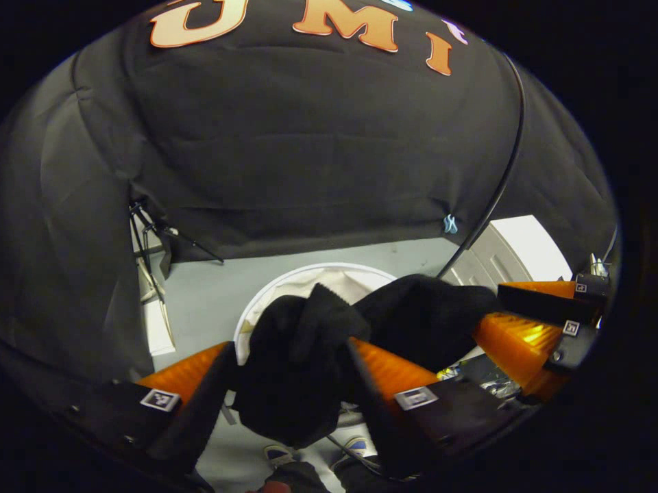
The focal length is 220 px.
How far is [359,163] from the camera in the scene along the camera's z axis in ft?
2.475

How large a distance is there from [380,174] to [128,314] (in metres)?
1.132

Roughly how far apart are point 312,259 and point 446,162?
821 millimetres

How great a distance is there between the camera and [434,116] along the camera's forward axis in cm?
61.1

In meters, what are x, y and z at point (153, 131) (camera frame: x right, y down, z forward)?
(-0.534, -0.434, 0.438)

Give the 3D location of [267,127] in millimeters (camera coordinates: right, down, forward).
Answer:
(-171, -423, 566)

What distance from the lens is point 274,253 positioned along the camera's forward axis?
0.996 metres

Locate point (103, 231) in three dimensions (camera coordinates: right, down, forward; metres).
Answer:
(-0.666, -0.055, 0.393)

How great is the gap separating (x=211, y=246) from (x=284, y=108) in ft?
2.356

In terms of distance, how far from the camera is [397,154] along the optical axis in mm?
748

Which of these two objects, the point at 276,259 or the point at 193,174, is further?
the point at 276,259

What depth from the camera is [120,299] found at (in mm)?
461

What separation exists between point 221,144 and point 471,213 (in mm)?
1252

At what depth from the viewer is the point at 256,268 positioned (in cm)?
94.2

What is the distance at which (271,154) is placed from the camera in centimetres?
64.6

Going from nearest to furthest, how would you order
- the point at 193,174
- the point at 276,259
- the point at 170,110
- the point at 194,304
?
the point at 170,110
the point at 193,174
the point at 194,304
the point at 276,259

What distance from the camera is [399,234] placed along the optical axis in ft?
3.774

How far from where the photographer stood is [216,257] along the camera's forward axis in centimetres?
87.5

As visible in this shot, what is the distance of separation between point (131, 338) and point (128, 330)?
0.129ft

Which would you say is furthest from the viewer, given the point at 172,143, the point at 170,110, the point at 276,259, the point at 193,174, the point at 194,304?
the point at 276,259

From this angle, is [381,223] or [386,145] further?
[381,223]

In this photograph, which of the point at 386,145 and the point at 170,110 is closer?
the point at 170,110

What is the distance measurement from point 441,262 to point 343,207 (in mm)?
728
